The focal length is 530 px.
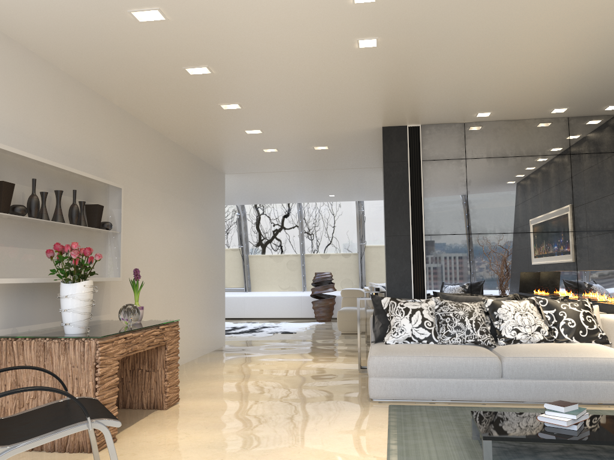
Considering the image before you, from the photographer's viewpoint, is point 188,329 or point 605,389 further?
point 188,329

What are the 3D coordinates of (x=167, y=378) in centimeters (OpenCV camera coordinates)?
(-121, 129, 461)

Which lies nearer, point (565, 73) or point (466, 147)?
point (565, 73)

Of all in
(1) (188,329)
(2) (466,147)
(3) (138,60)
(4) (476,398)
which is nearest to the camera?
(3) (138,60)

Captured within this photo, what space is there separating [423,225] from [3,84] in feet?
14.3

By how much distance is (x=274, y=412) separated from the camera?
444 cm

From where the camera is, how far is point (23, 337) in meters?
3.60

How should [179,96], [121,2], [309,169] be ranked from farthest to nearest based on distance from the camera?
[309,169] > [179,96] > [121,2]

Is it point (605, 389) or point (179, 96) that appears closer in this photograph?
point (605, 389)

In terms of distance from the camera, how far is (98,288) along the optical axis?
4.99m

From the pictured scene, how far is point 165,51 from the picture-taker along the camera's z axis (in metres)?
4.16

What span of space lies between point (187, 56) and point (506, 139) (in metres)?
3.77

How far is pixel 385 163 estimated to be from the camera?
630 centimetres

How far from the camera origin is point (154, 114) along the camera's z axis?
573 centimetres

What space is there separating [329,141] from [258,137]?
946 mm

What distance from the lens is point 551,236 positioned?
5960mm

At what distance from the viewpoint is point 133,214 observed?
5.72m

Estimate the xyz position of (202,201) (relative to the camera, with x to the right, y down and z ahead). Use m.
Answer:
(-1.56, -0.43, 7.95)

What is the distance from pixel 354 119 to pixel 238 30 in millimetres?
2445

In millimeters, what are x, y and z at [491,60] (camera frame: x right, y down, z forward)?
(1533, -1409, 4408)

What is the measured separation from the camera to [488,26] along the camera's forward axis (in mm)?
3800

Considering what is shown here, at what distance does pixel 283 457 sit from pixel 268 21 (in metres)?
2.90

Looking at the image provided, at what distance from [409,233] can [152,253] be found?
9.81ft
